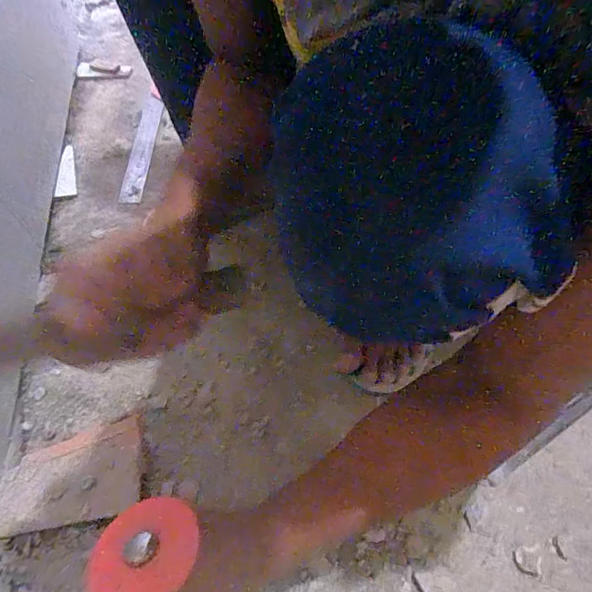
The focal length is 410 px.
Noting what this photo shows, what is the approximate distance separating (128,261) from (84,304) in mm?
83

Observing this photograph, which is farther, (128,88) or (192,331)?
(128,88)

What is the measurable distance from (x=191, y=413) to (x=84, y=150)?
1.716ft

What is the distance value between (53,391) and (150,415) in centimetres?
12.5

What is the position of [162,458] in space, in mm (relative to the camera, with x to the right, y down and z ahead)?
(-146, 177, 447)

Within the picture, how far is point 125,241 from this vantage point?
0.605 m

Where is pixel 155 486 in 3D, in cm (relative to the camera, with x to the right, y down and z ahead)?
(-14.8, 20.0, 43.0)

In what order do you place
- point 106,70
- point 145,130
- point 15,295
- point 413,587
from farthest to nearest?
point 106,70 → point 145,130 → point 15,295 → point 413,587

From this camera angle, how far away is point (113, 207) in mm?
652

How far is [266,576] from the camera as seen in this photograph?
15.73 inches

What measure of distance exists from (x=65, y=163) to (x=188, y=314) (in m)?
0.377

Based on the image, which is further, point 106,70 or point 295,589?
point 106,70

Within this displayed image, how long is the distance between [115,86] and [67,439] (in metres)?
0.704

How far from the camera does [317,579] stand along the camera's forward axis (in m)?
0.391

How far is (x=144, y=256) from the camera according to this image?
58.4 centimetres

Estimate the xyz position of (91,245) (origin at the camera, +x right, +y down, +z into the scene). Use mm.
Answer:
(-301, -75, 602)

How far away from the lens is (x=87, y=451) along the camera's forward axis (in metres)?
0.439

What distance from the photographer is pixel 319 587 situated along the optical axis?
1.274ft

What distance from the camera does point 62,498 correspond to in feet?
1.343

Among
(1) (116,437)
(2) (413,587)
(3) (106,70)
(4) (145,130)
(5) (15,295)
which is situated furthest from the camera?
(3) (106,70)

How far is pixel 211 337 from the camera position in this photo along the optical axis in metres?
0.521

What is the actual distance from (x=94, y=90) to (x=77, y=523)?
2.559 ft

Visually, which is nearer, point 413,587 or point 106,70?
point 413,587
